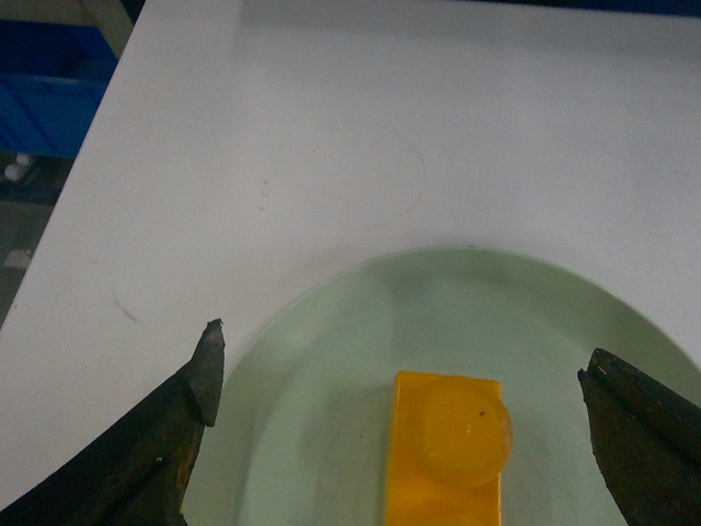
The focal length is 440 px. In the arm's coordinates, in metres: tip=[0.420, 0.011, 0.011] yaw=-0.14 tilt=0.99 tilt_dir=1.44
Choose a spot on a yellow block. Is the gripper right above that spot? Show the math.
Yellow block: at (448, 461)
Where the gripper would land: (392, 414)
Gap right in the image ≈ 0.011 m
Gap up in the image ≈ -0.019 m
Image right, in the arm's axes = (cos(yaw), sin(yaw)) = (cos(-0.14), sin(-0.14)) = (0.990, -0.140)
Image up, in the arm's axes = (-sin(yaw), cos(yaw)) = (0.140, 0.990)
Move = gap right · image right + gap up · image up = 0.011 · (0.990, -0.140) + (-0.019) · (0.140, 0.990) = (0.008, -0.020) m
Goal = tip + move = (0.420, 0.011) + (0.008, -0.020) = (0.428, -0.009) m
Distance to move = √(0.008² + (-0.020)²) = 0.022 m
Lined up (within 0.02 m)? 0.022 ≥ 0.02, so no
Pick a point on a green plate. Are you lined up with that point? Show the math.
Green plate: at (319, 363)
Where the gripper would land: (392, 414)
Gap right in the image ≈ -0.027 m
Gap up in the image ≈ 0.018 m
Image right, in the arm's axes = (cos(yaw), sin(yaw)) = (cos(-0.14), sin(-0.14)) = (0.990, -0.140)
Image up, in the arm's axes = (-sin(yaw), cos(yaw)) = (0.140, 0.990)
Move = gap right · image right + gap up · image up = -0.027 · (0.990, -0.140) + 0.018 · (0.140, 0.990) = (-0.024, 0.022) m
Goal = tip + move = (0.420, 0.011) + (-0.024, 0.022) = (0.396, 0.033) m
Distance to move = √((-0.024)² + 0.022²) = 0.033 m
Lined up (within 0.02 m)? 0.033 ≥ 0.02, so no
